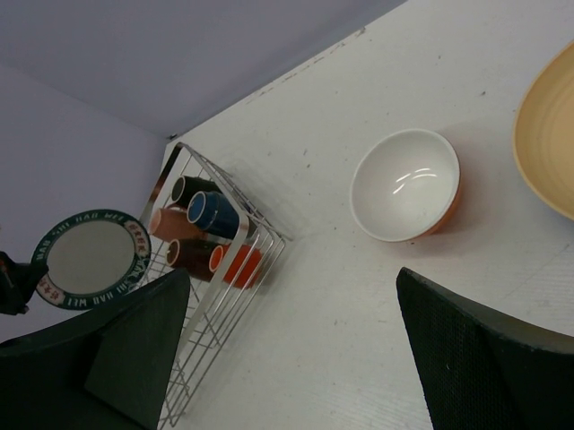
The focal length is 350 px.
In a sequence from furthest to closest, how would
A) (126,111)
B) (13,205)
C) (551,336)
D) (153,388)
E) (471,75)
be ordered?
1. (126,111)
2. (13,205)
3. (471,75)
4. (153,388)
5. (551,336)

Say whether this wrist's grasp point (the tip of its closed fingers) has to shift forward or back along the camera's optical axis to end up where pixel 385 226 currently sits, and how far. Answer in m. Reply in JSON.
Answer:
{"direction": "forward", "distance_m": 0.218}

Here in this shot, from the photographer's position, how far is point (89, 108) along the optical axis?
884 millimetres

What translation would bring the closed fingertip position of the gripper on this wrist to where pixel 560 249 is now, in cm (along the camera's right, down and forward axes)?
(21.6, 0.5, 13.1)

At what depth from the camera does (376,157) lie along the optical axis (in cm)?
37.7

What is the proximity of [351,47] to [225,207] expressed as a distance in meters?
0.30

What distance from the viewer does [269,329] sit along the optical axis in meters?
0.49

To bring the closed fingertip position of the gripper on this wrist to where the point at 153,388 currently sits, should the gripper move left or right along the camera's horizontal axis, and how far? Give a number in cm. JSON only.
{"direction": "left", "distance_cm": 4.3}

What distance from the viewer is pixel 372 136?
45.4 cm

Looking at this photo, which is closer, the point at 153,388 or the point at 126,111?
the point at 153,388

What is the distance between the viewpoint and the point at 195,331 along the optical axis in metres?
0.63

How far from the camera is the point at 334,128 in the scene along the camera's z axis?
0.51m

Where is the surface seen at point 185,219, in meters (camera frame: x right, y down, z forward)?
(-0.186, -0.001, 0.602)

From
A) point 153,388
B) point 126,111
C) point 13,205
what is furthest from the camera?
point 126,111

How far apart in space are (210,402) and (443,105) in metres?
0.53

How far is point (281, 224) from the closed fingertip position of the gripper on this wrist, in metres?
0.39

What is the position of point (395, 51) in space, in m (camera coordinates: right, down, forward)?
(0.134, -0.224, 0.463)

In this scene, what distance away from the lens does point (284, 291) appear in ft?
1.62

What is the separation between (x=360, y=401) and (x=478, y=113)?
32.5 cm

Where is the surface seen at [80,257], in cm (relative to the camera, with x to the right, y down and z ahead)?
(-37.3, 6.4, 61.0)

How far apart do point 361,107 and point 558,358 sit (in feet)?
1.52

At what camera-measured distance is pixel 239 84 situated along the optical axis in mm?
732

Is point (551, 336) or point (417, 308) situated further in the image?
point (417, 308)

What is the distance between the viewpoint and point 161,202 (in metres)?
0.67

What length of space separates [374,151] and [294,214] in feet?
0.59

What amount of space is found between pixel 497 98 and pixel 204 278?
0.43 m

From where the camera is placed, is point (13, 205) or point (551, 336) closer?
point (551, 336)
